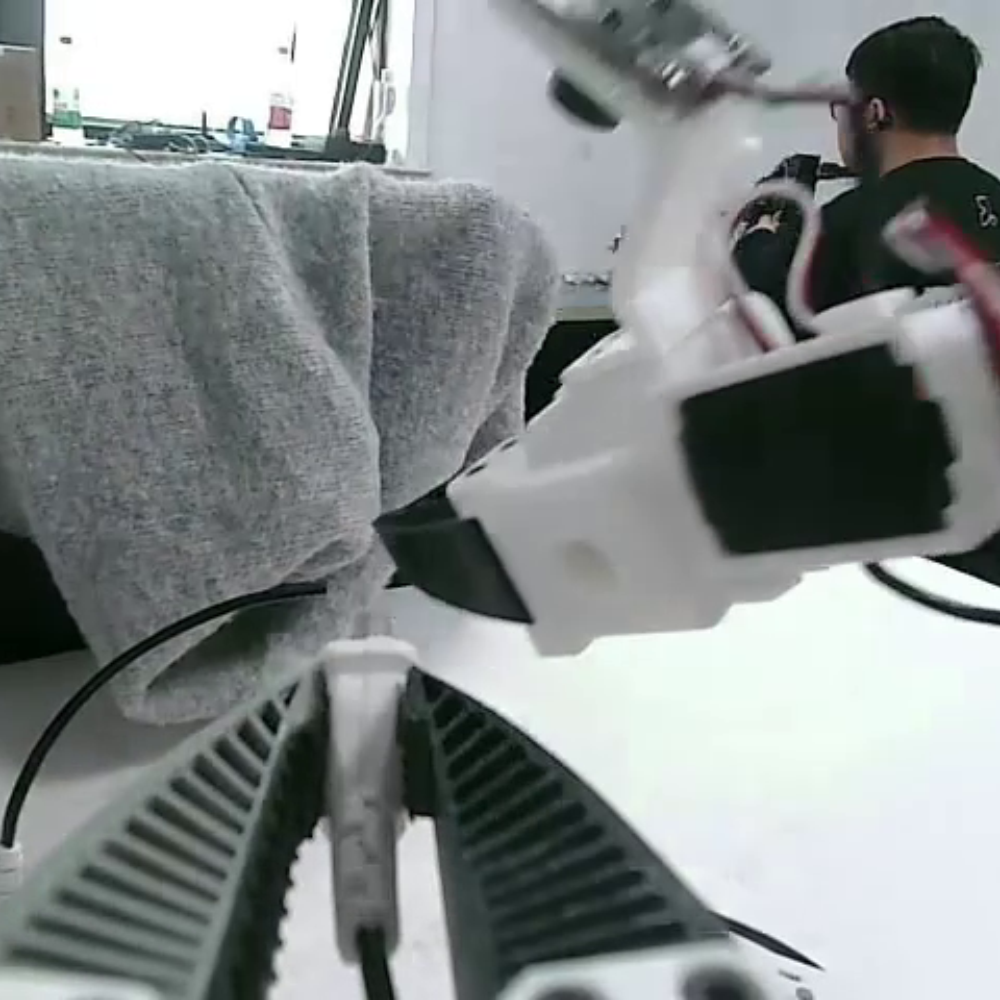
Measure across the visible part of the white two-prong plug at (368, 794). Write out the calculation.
True span ≈ 3.7 cm
Edges: (368, 640), (368, 932)
Apparent span = 932 − 640 = 292 px
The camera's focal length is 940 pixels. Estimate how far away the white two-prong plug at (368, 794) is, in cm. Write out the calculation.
Distance = focal length × true span / apparent span = 940 × 3.7 / 292 = 11.9 cm
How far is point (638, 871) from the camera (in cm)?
8.8
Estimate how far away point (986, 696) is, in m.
0.491
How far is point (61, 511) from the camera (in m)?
0.374
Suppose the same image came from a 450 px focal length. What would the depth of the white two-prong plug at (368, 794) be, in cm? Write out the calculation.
Distance = focal length × true span / apparent span = 450 × 3.7 / 292 = 5.7 cm
